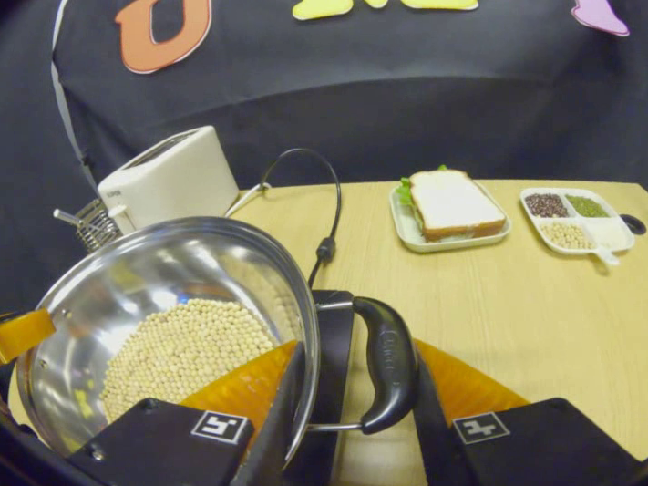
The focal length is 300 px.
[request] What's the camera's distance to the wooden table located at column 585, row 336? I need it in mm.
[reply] About 188 millimeters.
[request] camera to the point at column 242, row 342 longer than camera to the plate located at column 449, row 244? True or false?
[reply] False.
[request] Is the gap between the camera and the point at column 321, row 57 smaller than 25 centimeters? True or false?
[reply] False.
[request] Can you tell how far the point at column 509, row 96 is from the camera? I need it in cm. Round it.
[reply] About 45 centimeters.
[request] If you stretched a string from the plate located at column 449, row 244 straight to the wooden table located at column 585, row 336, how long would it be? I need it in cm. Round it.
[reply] About 20 centimeters.
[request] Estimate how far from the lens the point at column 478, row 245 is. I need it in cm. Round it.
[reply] About 33 centimeters.
